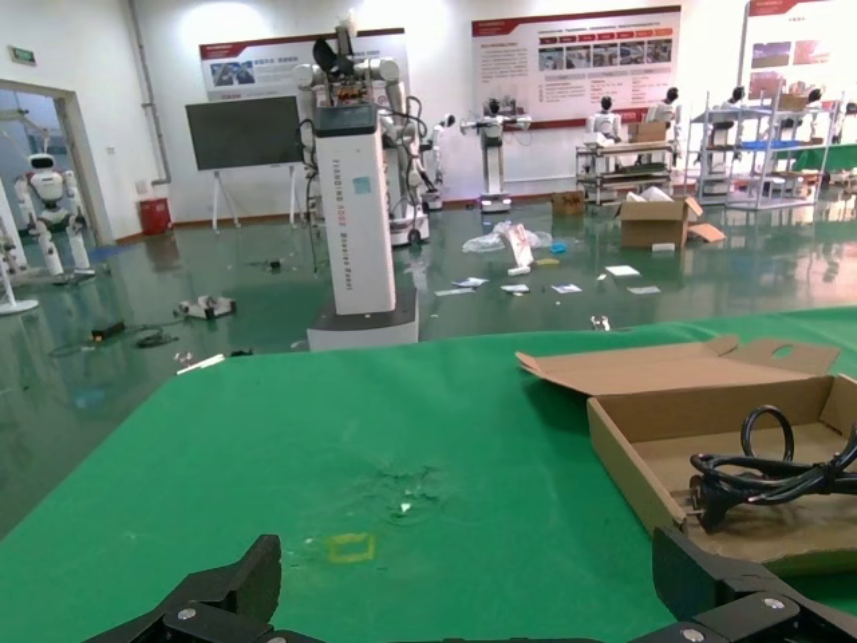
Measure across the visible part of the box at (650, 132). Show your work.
True size: about 43.5 cm
Edge pixels: (628, 132), (666, 132)
Size in the image = 666 - 628 = 38 px
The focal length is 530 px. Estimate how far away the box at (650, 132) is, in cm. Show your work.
Distance from the camera = focal length * true size / size in the image = 530 * 43.5 / 38 = 606.7 cm
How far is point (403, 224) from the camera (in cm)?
491.0
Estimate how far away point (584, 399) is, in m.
0.607
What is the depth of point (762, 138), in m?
5.174
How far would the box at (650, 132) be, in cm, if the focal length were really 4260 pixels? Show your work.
Distance from the camera = focal length * true size / size in the image = 4260 * 43.5 / 38 = 4876.6 cm
